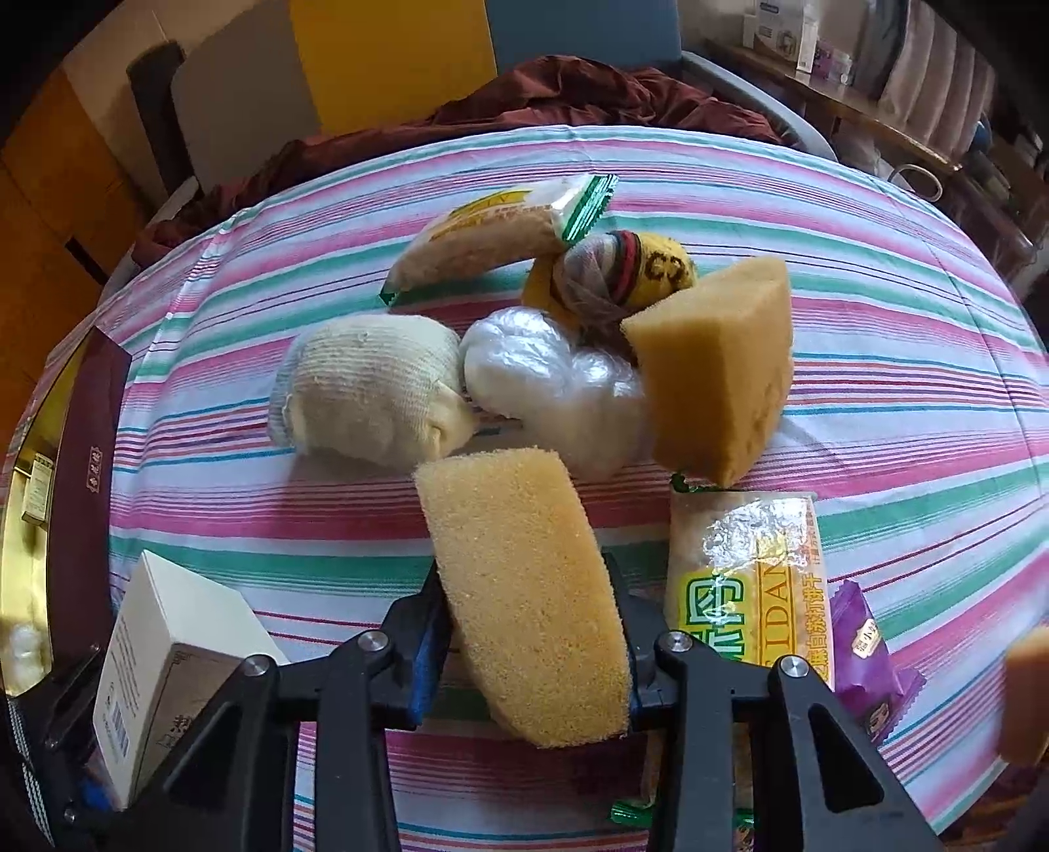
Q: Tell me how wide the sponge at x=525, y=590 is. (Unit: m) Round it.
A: 0.03
